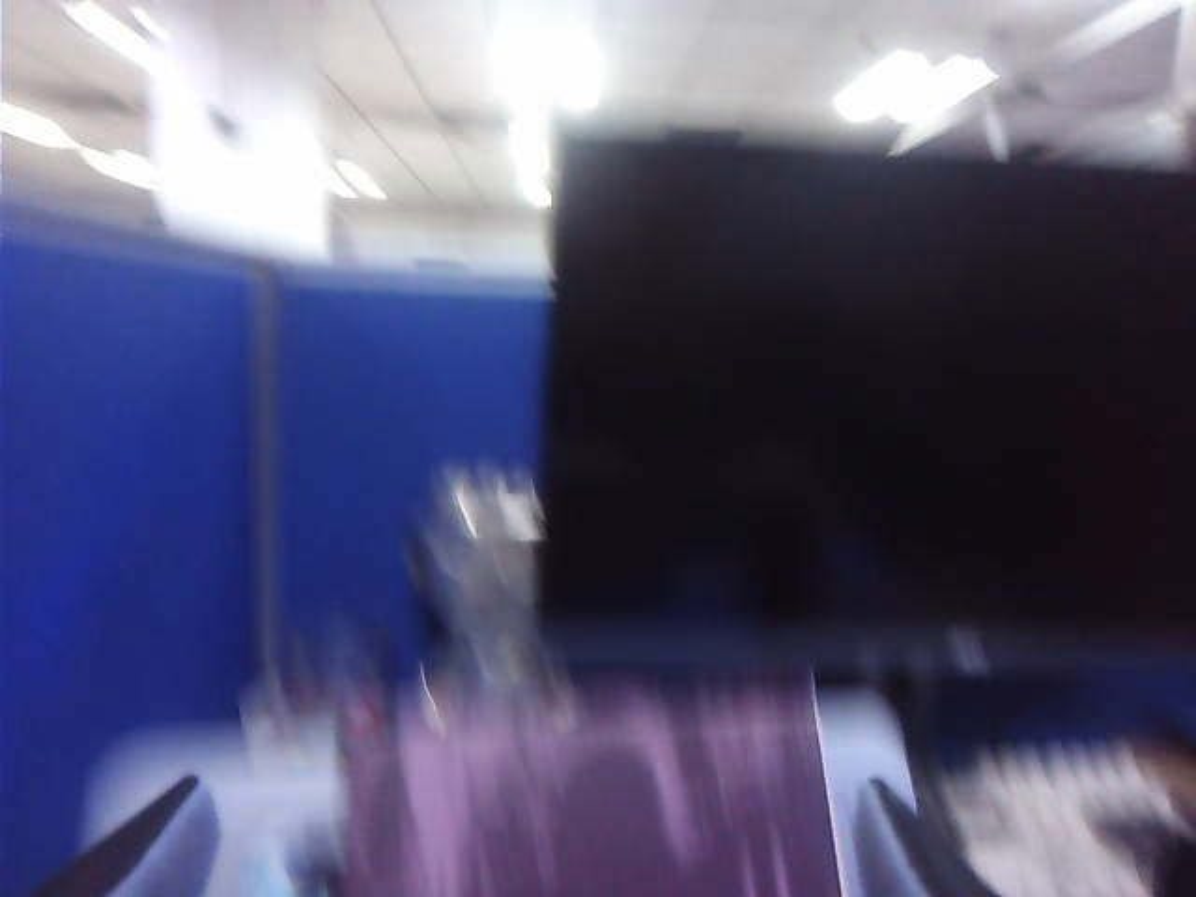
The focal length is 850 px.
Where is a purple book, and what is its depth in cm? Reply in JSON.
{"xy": [662, 793], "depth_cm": 25.0}
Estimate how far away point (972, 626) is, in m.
0.608
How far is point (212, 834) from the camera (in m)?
0.093
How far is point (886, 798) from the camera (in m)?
0.090
